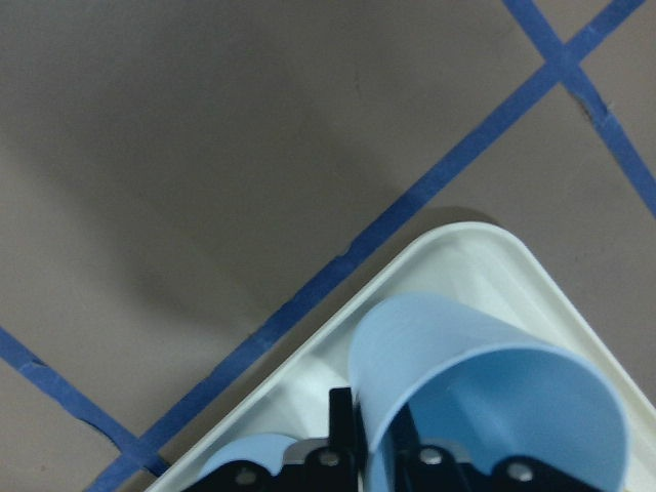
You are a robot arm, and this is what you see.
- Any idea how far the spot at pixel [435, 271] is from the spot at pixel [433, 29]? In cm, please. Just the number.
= 9.7
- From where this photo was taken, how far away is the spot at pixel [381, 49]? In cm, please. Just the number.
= 18.5
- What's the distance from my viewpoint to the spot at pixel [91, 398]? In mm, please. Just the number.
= 195
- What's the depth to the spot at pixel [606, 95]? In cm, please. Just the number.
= 20.2
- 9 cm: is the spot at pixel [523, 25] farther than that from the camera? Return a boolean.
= true
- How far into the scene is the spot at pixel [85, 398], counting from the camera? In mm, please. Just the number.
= 195
